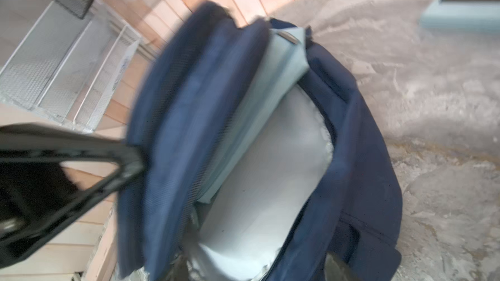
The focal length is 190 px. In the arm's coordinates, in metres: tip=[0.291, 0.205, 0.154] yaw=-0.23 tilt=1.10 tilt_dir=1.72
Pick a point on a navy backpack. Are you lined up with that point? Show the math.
Navy backpack: pixel (345, 220)
Where the gripper would land if lowered vertically: (301, 263)
Gap right in the picture ≈ 0.033 m
Gap up in the picture ≈ 0.027 m
Picture right, in the arm's axes = (cos(yaw), sin(yaw)) = (cos(-0.23), sin(-0.23)) = (0.974, -0.228)
Picture up, in the arm's axes = (-sin(yaw), cos(yaw)) = (0.228, 0.974)
Move = gap right * picture right + gap up * picture up = 0.033 * (0.974, -0.228) + 0.027 * (0.228, 0.974) = (0.038, 0.019) m
Goal = tip + move = (0.291, 0.205) + (0.038, 0.019) = (0.329, 0.224) m
Distance to move = sqrt(0.038^2 + 0.019^2) = 0.042 m
Lined up (within 0.02 m)? 0.042 >= 0.02, so no
